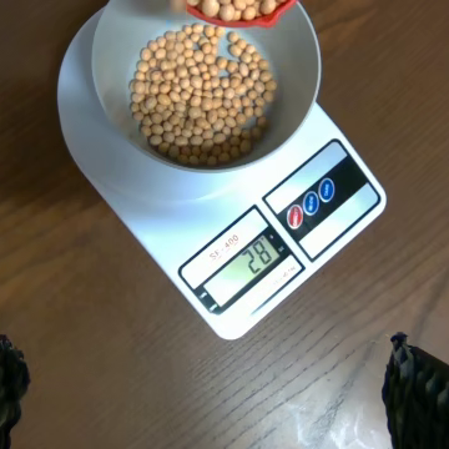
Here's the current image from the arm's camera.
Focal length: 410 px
To point right at the bowl at pixel (296, 87), the image-frame shift for the gripper is up.
To center on the display at pixel (250, 262), the arm must translate right.
To center on the scale at pixel (181, 212), the arm must translate left.
I need to move sideways to line up with the bowl at pixel (296, 87), and the move is 5.0 centimeters to the right.
The camera is separated from the scale at pixel (181, 212) by 25.7 centimeters.
The approach depth from the fingertips to the bowl at pixel (296, 87) is about 17.1 centimeters.
